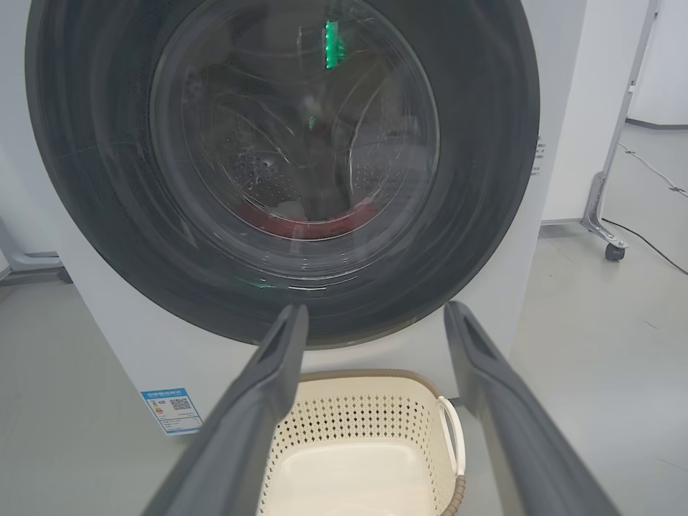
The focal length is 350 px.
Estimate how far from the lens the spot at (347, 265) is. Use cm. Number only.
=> 44
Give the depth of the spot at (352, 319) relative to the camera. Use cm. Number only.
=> 44
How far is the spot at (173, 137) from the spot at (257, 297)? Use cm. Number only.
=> 20
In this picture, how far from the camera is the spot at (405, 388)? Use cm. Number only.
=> 50
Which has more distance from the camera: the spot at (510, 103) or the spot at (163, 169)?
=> spot at (163, 169)
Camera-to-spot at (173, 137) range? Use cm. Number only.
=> 39
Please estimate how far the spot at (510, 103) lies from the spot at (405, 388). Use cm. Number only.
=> 39
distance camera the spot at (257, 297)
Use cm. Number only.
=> 44
